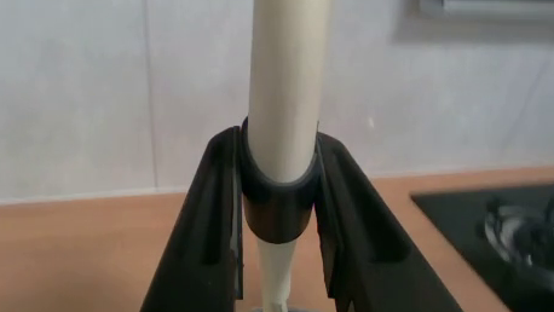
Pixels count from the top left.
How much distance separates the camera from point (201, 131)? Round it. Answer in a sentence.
From the viewpoint of this photo, point (201, 131) is 29 inches away.
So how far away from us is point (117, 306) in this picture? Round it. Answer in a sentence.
Seen from the camera, point (117, 306) lies at a depth of 20 inches.
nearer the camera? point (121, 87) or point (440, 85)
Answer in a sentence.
For point (121, 87) versus point (440, 85), closer to the camera is point (121, 87).
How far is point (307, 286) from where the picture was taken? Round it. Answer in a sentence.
The depth of point (307, 286) is 23 inches.
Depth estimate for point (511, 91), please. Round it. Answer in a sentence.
The photo places point (511, 91) at a depth of 36 inches.
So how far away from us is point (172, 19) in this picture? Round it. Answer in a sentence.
The photo places point (172, 19) at a depth of 24 inches.
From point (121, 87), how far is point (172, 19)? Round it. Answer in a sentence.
The estimated distance from point (172, 19) to point (121, 87) is 6 inches.
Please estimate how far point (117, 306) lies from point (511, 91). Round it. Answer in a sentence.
Point (117, 306) and point (511, 91) are 36 inches apart.
